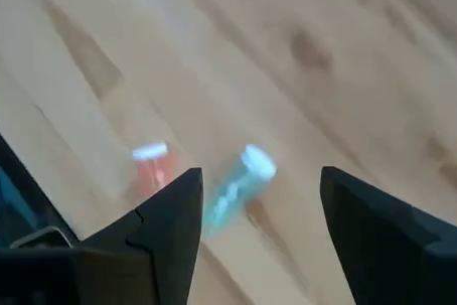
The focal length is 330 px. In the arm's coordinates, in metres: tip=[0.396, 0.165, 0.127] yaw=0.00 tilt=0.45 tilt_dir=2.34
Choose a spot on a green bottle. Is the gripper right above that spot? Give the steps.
Green bottle: at (235, 184)
Where the gripper would land: (308, 144)
Offset right in the image ~ -0.053 m
Offset up in the image ~ -0.032 m
Image right, in the arm's axes = (cos(yaw), sin(yaw)) = (cos(0.00), sin(0.00)) = (1.000, 0.000)
Image up, in the arm's axes = (-sin(yaw), cos(yaw)) = (0.000, 1.000)
Move = offset right * image right + offset up * image up = -0.053 * (1.000, 0.000) + (-0.032) * (0.000, 1.000) = (-0.053, -0.032) m
New position = tip + move = (0.396, 0.165) + (-0.053, -0.032) = (0.343, 0.133) m
Distance to move = sqrt((-0.053)**2 + (-0.032)**2) = 0.062 m
Lined up (within 0.02 m)? 0.062 >= 0.02, so no
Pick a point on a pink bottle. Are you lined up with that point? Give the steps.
Pink bottle: at (149, 166)
Where the gripper would land: (308, 144)
Offset right in the image ~ -0.125 m
Offset up in the image ~ -0.022 m
Image right, in the arm's axes = (cos(yaw), sin(yaw)) = (cos(0.00), sin(0.00)) = (1.000, 0.000)
Image up, in the arm's axes = (-sin(yaw), cos(yaw)) = (0.000, 1.000)
Move = offset right * image right + offset up * image up = -0.125 * (1.000, 0.000) + (-0.022) * (0.000, 1.000) = (-0.125, -0.022) m
New position = tip + move = (0.396, 0.165) + (-0.125, -0.022) = (0.271, 0.143) m
Distance to move = sqrt((-0.125)**2 + (-0.022)**2) = 0.127 m
Lined up (within 0.02 m)? 0.127 >= 0.02, so no
